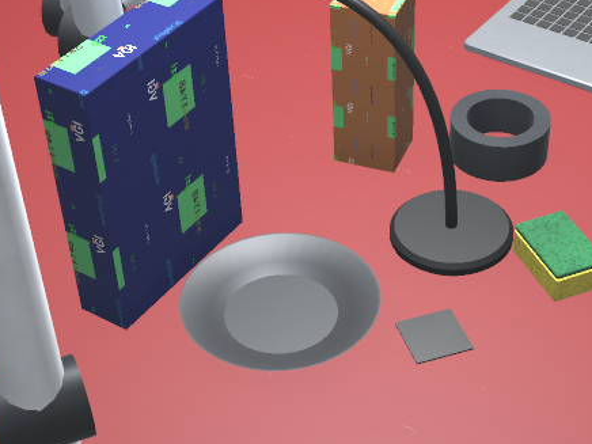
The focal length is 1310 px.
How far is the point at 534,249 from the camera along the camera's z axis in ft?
4.305

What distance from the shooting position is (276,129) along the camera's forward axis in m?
1.550

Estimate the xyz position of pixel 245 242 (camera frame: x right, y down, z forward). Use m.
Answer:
(-0.053, 0.021, 1.359)

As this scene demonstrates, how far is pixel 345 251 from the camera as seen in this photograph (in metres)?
1.341

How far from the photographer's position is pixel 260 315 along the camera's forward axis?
1301mm

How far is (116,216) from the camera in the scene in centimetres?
121.9

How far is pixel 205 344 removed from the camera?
1.249 meters

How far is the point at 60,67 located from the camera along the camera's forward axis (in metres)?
1.156

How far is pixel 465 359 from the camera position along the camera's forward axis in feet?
4.096

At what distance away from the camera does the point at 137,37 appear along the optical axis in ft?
3.902
